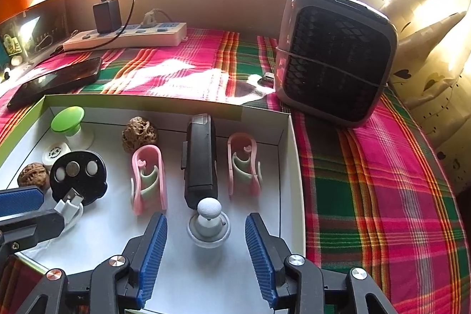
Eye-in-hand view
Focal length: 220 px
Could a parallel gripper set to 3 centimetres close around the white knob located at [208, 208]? Yes.
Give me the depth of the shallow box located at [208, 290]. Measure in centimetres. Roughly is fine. ~11 centimetres.
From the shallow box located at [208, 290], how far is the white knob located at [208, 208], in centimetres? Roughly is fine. ~5 centimetres.
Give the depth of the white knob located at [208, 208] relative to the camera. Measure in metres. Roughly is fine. ~0.11 metres.
